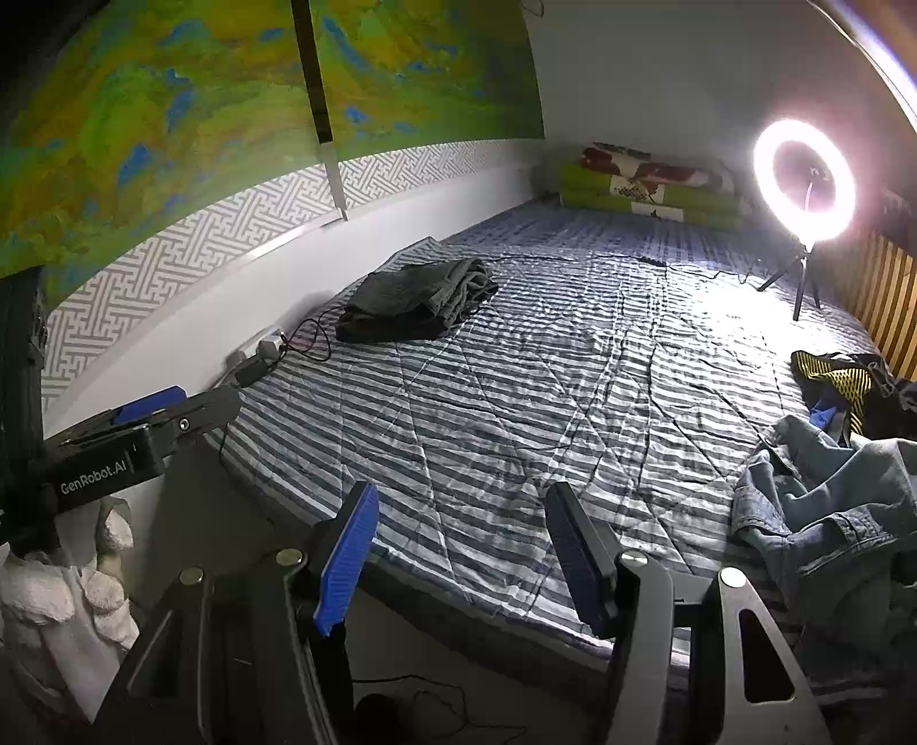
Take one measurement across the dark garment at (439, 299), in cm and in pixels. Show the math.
True span ≈ 30.6 cm
Edge pixels: (344, 310), (494, 293)
Span in the image = √((494 - 344)² + (310 - 293)²) = 151 px
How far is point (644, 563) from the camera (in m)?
0.073
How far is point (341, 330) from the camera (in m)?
0.686
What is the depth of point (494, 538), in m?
0.327
